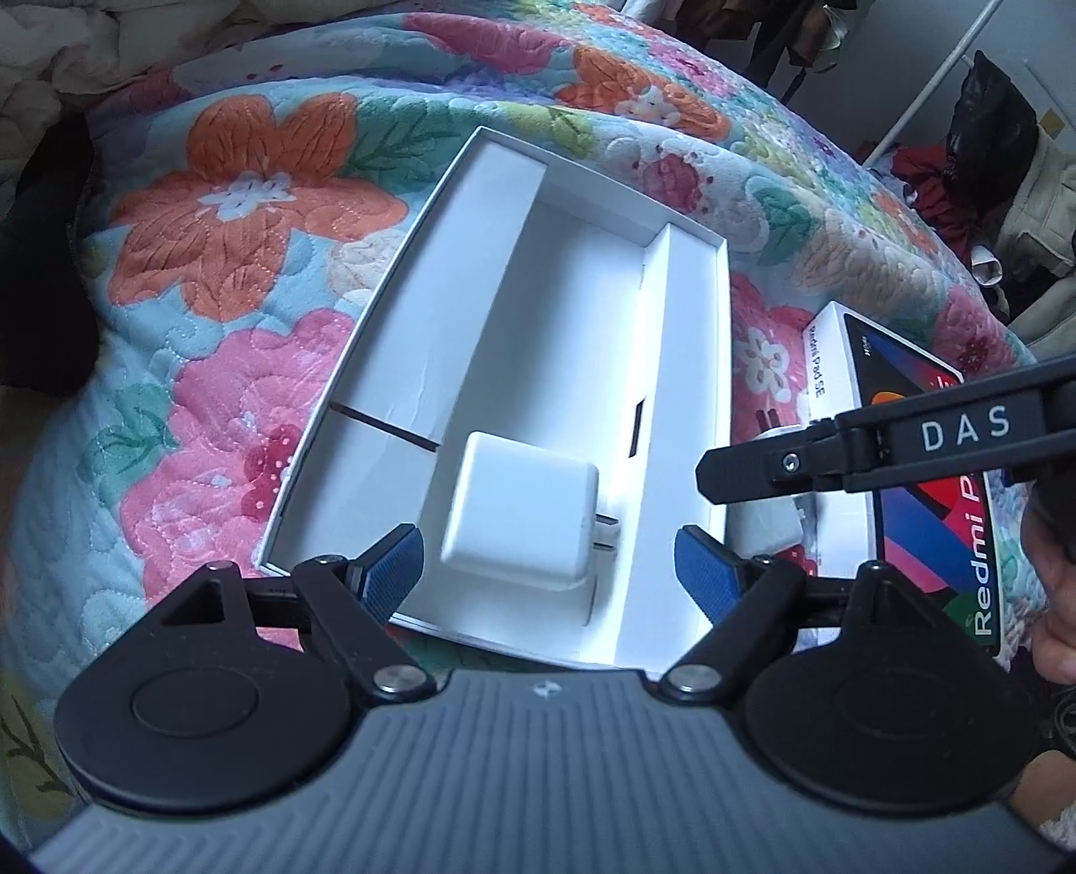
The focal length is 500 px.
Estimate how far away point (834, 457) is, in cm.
8.8
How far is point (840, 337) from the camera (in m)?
0.302
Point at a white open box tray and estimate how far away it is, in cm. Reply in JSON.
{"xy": [431, 323], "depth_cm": 19.9}
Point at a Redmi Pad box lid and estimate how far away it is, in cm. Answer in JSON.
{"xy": [935, 511], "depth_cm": 25.3}
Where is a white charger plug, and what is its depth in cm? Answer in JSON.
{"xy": [518, 518], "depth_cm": 17.9}
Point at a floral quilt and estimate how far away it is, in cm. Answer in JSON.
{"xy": [222, 283], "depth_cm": 20.9}
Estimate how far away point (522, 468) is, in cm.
18.8
